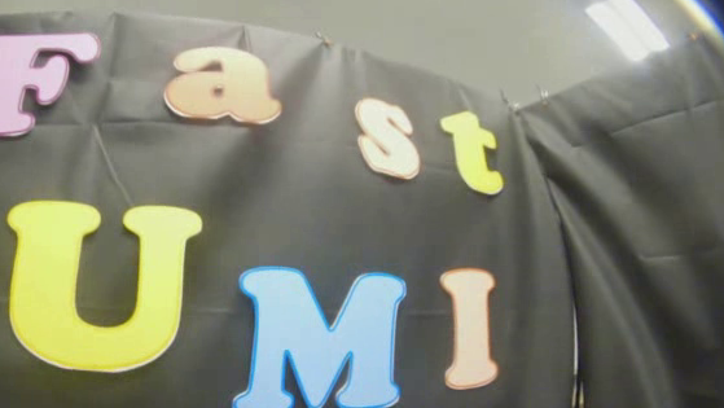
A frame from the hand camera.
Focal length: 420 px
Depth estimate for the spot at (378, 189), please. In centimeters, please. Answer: 97.5 cm
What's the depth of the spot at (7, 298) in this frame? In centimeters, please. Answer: 47.5 cm
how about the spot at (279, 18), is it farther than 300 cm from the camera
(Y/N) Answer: N
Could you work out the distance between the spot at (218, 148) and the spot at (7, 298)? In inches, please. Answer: 20.7 in
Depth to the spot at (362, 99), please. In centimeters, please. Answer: 107.9 cm
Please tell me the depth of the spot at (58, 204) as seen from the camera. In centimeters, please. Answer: 58.9 cm
